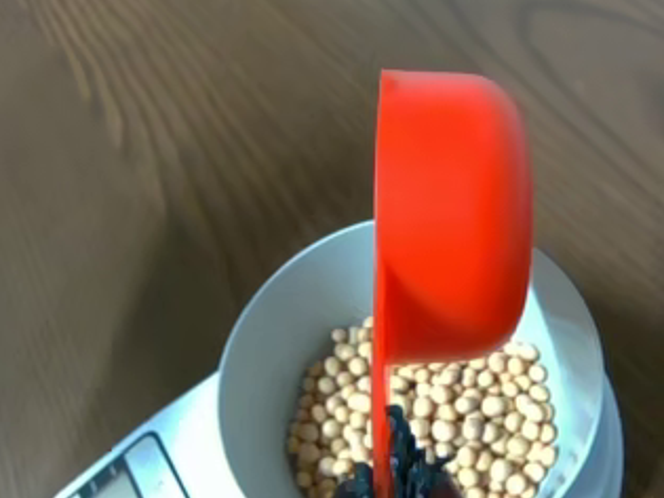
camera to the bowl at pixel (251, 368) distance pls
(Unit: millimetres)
233 millimetres.
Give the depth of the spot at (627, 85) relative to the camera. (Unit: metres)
0.359 metres.
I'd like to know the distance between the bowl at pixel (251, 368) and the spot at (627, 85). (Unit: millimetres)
257 millimetres.
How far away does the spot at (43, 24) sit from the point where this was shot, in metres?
0.553 metres.
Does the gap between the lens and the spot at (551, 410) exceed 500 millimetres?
No.
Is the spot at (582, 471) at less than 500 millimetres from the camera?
Yes.
